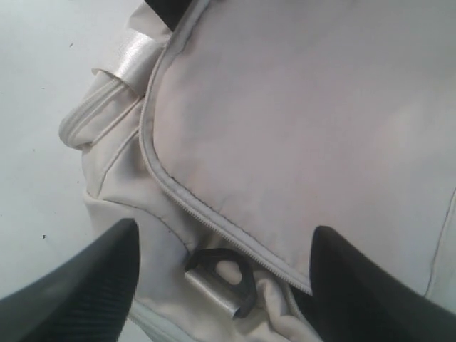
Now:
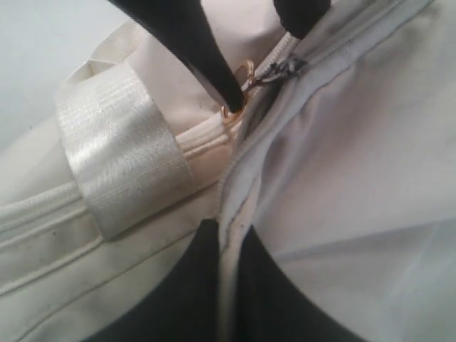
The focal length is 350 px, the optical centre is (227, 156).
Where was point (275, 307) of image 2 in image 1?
on the gripper
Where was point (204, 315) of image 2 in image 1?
on the gripper
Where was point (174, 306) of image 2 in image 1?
on the gripper
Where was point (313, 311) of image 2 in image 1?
on the gripper
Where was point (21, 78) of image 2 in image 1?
[66, 150]
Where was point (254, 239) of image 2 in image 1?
on the gripper
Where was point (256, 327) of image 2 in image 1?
on the gripper
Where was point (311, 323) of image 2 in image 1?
on the gripper
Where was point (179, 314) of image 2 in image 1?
on the gripper
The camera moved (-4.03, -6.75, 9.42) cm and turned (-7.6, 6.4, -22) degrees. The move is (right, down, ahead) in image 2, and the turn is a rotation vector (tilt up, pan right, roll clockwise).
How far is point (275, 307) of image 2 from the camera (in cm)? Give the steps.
In image 1: it moves with the camera, so can't triangulate
Estimated depth ≈ 7.1 cm
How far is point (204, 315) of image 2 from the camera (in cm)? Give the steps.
In image 1: it moves with the camera, so can't triangulate
Estimated depth ≈ 6.7 cm
